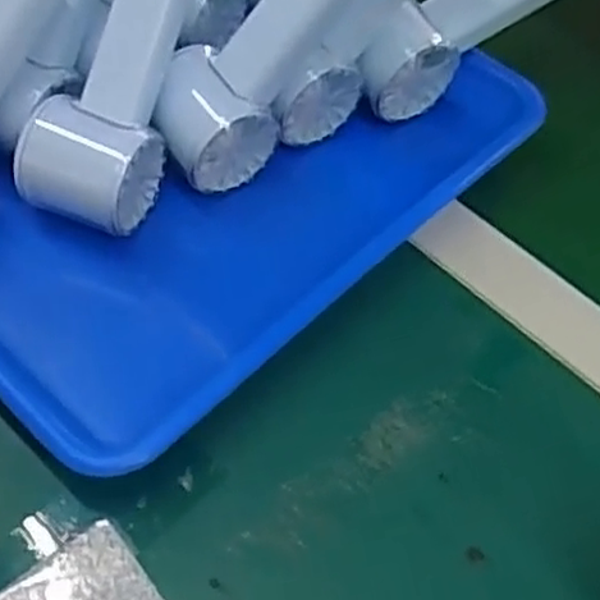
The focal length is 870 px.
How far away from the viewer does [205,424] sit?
38.7 cm

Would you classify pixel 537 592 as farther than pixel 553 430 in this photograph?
No

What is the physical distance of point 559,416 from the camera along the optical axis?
413 millimetres

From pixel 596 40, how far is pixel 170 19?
2.650ft

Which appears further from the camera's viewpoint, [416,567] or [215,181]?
[215,181]

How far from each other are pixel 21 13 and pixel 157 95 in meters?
0.076

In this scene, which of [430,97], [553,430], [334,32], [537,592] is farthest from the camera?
[430,97]

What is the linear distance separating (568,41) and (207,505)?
2.921ft

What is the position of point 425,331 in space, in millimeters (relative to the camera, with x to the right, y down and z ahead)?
(60, 16, 418)

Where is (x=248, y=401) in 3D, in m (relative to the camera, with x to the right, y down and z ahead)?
(-0.023, 0.046, 0.391)

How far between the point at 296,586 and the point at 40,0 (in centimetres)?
29.6

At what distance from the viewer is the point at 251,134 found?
44.5cm

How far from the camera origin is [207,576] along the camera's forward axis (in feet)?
1.162

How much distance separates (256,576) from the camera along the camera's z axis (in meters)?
0.358

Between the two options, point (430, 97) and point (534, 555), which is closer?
point (534, 555)

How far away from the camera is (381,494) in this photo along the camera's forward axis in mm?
382

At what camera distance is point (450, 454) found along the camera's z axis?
15.49 inches

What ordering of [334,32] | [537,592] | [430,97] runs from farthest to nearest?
[430,97]
[334,32]
[537,592]

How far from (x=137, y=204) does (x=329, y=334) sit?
124 millimetres

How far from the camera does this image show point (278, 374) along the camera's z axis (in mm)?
396

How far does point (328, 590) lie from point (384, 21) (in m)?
0.293

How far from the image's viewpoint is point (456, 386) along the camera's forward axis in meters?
0.412

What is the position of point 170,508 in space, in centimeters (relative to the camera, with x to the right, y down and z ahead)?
(-5.6, 9.1, 37.2)
